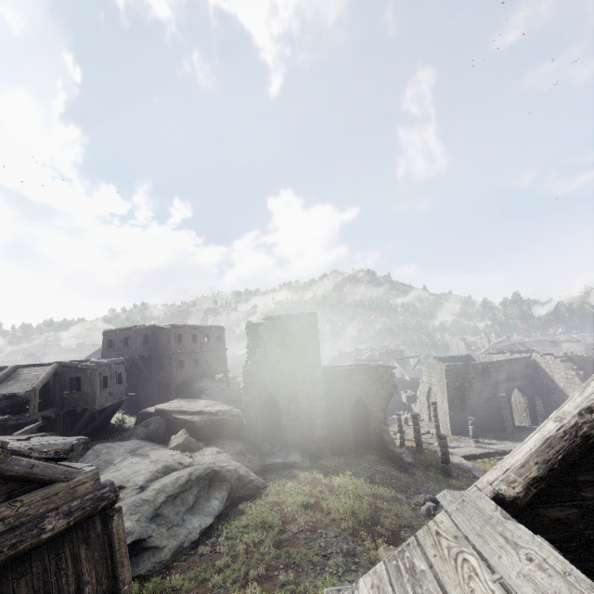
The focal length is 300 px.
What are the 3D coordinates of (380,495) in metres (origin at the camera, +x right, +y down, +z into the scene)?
(4.20, 9.91, 14.85)

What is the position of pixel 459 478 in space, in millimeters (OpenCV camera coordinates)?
(10660, 11875, 19438)

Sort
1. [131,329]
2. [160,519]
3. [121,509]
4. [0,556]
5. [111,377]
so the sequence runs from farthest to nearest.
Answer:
[131,329] > [111,377] > [160,519] > [121,509] > [0,556]

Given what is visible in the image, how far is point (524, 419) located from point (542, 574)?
38.0 meters

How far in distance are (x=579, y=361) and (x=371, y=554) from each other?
35555mm

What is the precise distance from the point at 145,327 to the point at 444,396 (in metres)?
31.6

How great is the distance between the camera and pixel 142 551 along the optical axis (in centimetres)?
1008

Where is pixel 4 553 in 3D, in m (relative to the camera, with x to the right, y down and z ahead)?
(-4.42, 3.87, 4.48)

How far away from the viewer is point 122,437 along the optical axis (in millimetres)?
20812

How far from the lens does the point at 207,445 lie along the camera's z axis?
18719mm

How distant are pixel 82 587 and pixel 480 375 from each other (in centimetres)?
3467

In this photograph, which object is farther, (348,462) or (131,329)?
(131,329)

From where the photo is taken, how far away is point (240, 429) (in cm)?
2278

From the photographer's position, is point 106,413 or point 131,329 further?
point 131,329

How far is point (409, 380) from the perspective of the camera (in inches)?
1828

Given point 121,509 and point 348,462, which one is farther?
point 348,462

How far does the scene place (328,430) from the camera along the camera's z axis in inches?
900

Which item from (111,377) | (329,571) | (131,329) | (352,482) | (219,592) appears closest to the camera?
(219,592)

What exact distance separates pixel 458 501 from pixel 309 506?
1264cm

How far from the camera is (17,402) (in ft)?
56.8

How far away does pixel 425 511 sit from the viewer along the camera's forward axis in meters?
13.9

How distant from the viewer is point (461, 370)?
1216 inches

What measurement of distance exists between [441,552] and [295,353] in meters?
19.7
